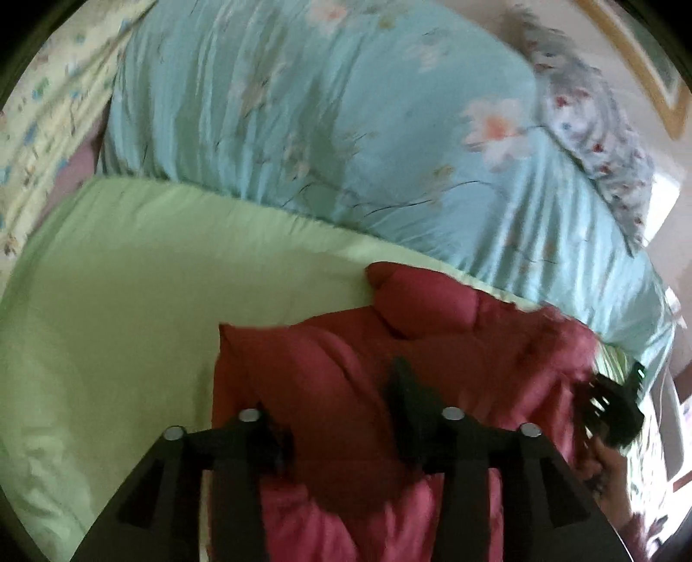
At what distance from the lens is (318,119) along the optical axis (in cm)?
26.4

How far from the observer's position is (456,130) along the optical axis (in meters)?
0.232

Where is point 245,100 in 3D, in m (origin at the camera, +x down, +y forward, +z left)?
(-0.236, 0.264, 0.127)

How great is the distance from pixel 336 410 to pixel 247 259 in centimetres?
24.2

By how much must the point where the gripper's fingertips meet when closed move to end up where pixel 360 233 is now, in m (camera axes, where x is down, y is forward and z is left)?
(-0.108, 0.232, -0.019)

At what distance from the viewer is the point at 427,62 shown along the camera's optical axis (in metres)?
0.197

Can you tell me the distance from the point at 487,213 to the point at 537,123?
0.422 ft

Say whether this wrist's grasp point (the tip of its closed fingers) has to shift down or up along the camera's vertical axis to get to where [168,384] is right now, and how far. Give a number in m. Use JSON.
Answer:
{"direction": "down", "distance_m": 0.049}

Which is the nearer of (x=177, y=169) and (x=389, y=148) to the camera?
(x=389, y=148)

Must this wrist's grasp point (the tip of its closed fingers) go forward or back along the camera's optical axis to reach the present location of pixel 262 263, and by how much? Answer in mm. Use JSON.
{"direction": "forward", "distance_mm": 168}

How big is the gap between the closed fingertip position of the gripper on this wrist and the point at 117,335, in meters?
0.228

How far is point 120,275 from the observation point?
222 millimetres

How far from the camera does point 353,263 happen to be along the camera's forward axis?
34.6 cm

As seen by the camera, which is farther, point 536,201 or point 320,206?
point 320,206

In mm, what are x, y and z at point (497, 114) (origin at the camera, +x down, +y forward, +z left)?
(-180, 206, -157)

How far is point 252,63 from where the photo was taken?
23.4cm

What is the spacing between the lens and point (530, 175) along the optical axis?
0.232 meters

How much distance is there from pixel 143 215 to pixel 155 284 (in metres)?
0.118

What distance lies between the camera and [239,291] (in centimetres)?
26.8

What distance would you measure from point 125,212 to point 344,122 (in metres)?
0.305

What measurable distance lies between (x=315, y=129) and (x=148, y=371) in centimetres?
30.5

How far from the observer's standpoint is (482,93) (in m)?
0.198

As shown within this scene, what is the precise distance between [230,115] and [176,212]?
146mm

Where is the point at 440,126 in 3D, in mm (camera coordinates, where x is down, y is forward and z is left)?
(-168, 234, -99)

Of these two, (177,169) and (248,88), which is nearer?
(248,88)
